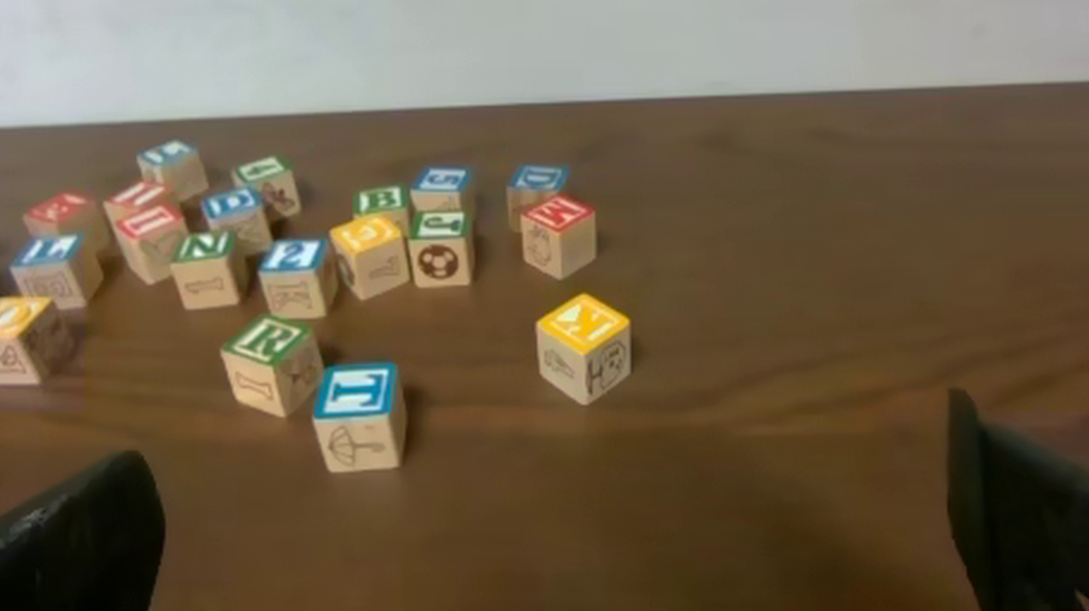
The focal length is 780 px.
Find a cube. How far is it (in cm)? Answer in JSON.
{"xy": [584, 329], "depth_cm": 33.3}
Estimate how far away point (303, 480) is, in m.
0.312
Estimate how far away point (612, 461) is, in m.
0.311
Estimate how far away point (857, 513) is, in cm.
28.3
